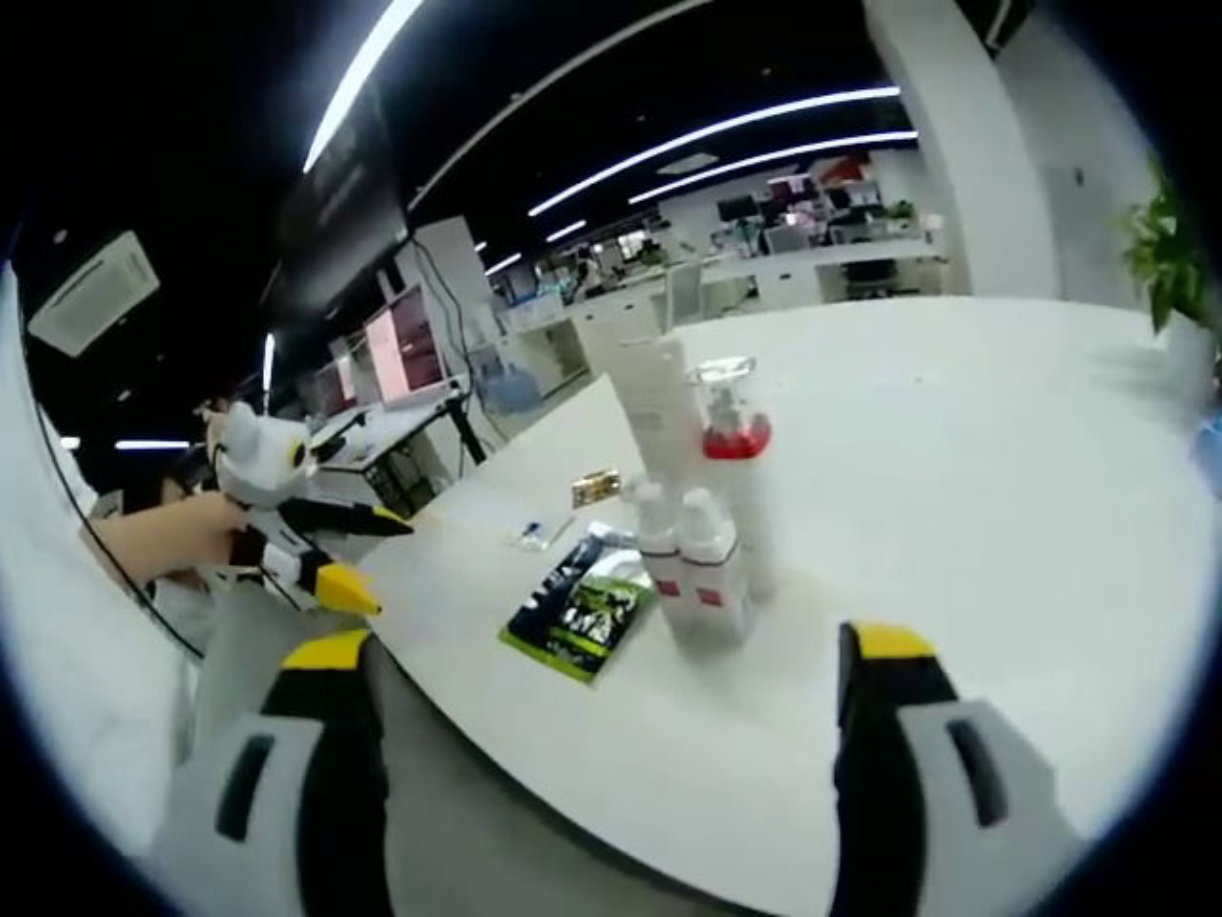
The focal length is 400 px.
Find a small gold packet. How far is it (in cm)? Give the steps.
Position in the image: (600, 486)
Edges: (573, 494), (620, 478)
Size in pixels = √((620 − 573)² + (494 − 478)²) = 50 px
Physical size ≈ 6.3 cm
Distance from the camera = focal length × physical size / size in pixels = 400 × 6.3 / 50 = 50.4 cm
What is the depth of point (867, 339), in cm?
61.7
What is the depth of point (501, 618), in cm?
34.1
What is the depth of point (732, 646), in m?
0.237
